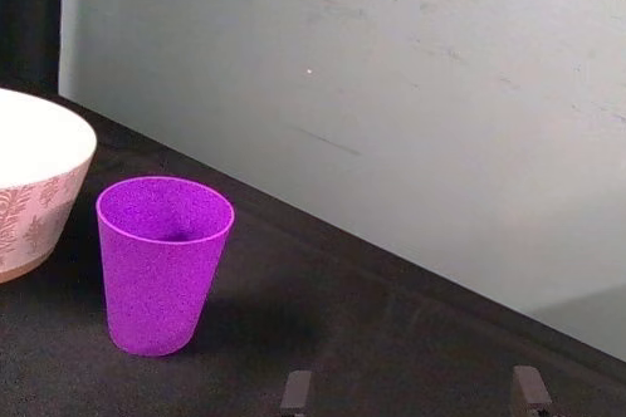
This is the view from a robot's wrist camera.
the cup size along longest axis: 97 millimeters.
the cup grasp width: 54 millimeters.
